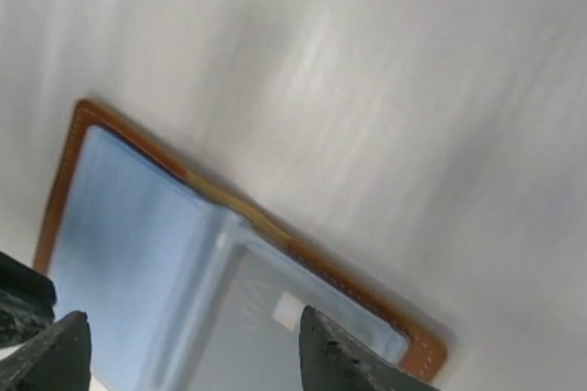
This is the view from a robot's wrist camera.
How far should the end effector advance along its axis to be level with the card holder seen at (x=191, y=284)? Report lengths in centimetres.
4.1 cm
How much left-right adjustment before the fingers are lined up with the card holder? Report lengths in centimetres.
left: 0.3 cm
